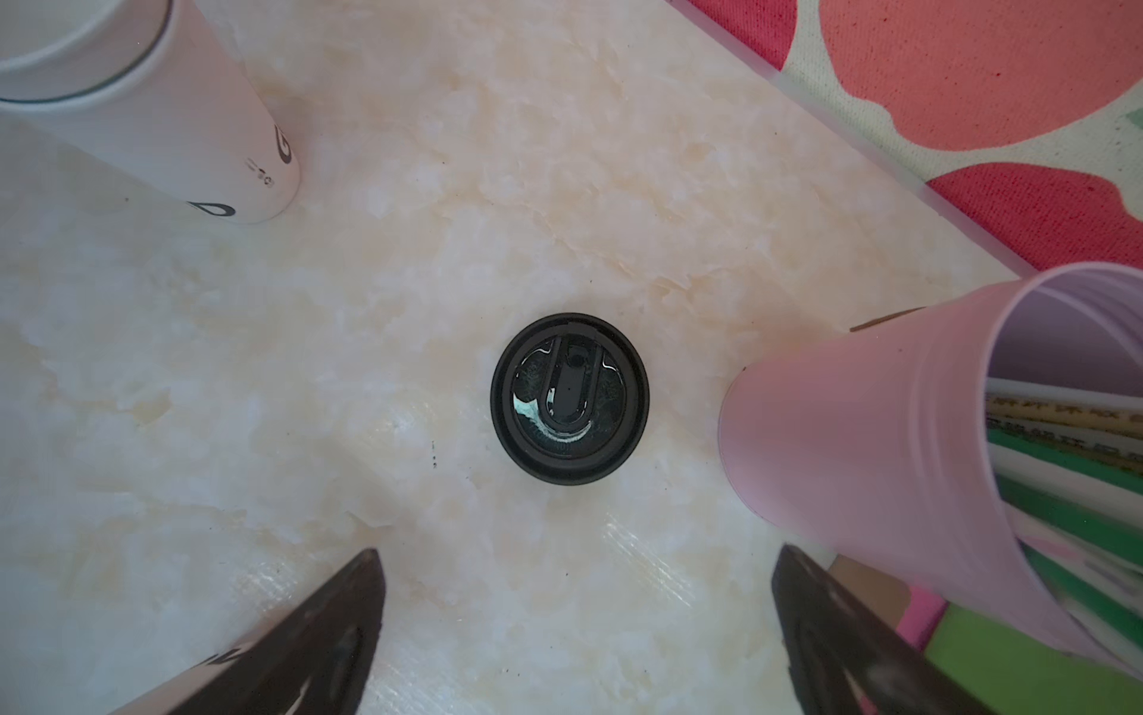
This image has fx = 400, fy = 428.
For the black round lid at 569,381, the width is 89mm.
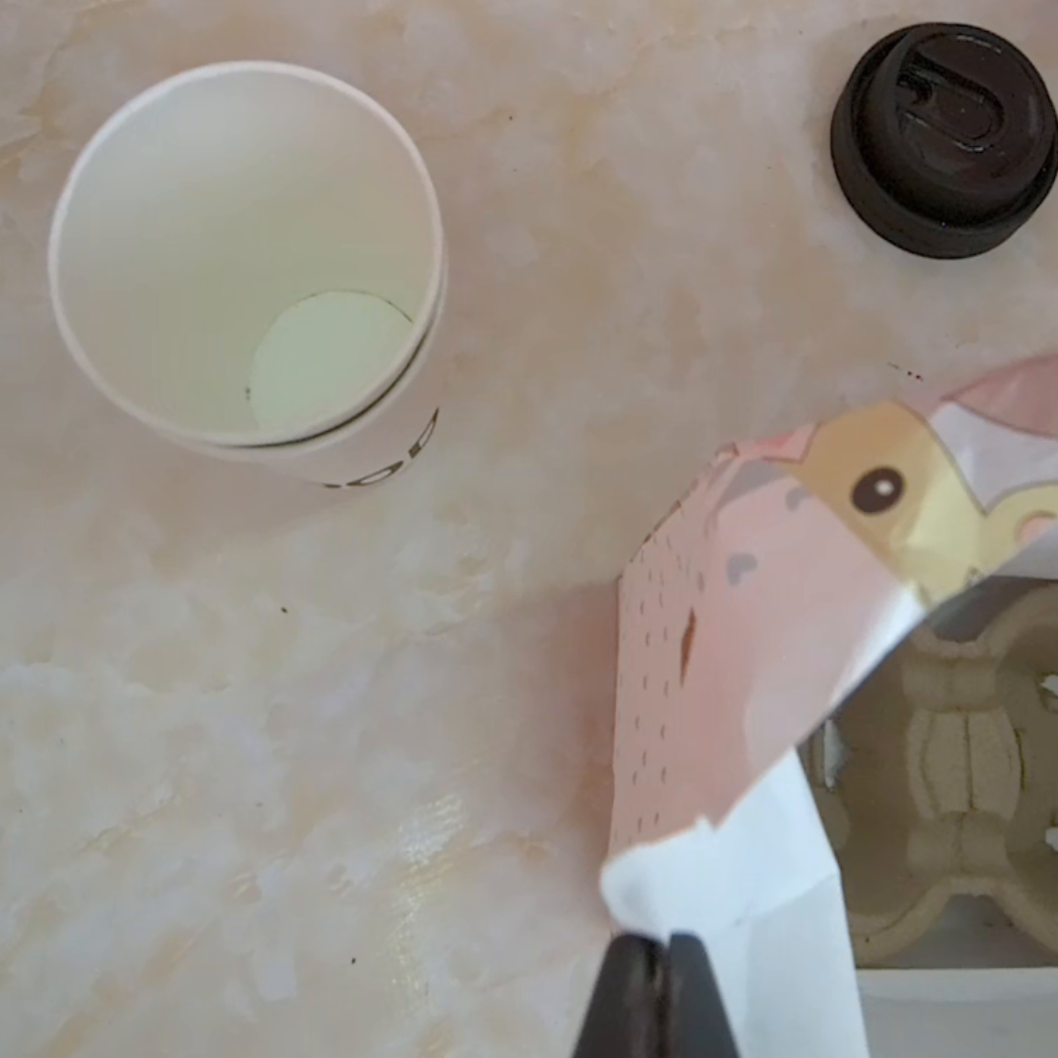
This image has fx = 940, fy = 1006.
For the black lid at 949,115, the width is 85mm.
